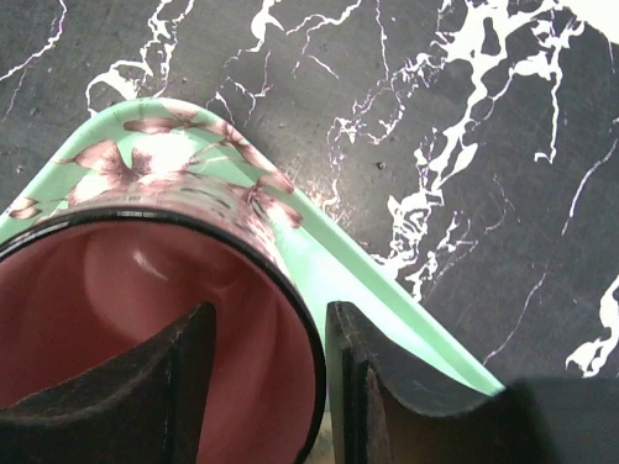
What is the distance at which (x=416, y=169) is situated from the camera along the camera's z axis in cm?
23.6

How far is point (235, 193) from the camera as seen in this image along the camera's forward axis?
0.701 feet

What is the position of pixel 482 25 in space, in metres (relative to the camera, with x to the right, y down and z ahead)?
(0.079, -0.095, 0.229)

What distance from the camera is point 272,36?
0.21 metres

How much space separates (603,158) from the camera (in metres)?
0.25

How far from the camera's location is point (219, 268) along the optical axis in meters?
0.20

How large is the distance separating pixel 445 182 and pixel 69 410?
0.21 metres

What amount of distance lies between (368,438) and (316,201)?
16.0cm

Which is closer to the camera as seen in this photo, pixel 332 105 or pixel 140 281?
pixel 140 281

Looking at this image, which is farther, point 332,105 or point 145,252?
point 332,105

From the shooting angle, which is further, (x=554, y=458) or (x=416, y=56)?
(x=416, y=56)

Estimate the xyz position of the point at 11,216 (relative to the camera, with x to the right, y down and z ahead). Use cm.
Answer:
(-11.8, -0.6, 18.9)

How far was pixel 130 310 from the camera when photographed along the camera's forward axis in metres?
0.18

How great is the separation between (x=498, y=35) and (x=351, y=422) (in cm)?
20.4

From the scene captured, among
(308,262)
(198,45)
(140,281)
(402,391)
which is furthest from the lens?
(308,262)

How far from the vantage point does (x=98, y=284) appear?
0.17 m

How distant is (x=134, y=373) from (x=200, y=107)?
0.439 feet

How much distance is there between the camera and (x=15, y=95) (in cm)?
19.8

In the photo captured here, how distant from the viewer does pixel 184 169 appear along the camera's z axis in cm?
21.2

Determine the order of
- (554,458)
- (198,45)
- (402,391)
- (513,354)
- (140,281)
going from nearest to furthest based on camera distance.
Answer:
(554,458) < (402,391) < (140,281) < (198,45) < (513,354)

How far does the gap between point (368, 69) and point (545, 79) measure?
0.291 feet

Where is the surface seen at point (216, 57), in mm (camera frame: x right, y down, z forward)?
(-40, -75, 210)

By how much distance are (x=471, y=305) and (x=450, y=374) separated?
1.51 inches
